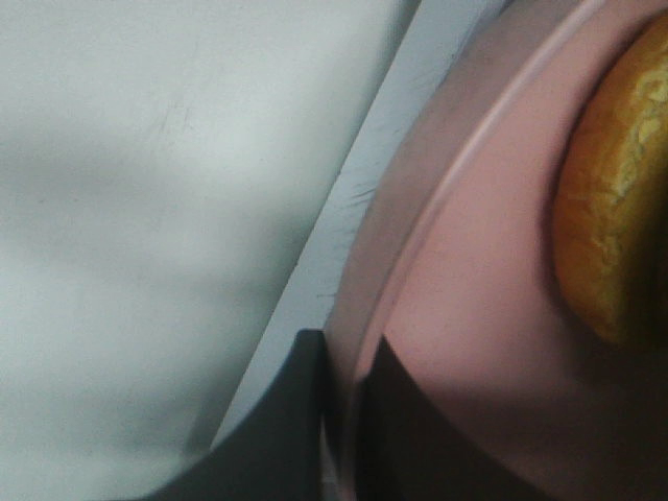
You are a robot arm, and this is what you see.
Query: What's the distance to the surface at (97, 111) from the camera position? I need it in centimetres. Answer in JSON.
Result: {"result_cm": 14.7}
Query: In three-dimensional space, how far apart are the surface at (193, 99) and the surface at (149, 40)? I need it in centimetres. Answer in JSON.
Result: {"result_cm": 2.0}
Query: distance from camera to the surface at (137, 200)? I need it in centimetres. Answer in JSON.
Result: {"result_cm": 16.0}
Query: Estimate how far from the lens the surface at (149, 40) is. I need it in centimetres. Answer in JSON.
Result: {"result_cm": 14.8}
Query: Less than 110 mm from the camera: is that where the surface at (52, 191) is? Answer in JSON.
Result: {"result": false}
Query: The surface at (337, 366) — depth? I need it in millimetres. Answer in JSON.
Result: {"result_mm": 100}
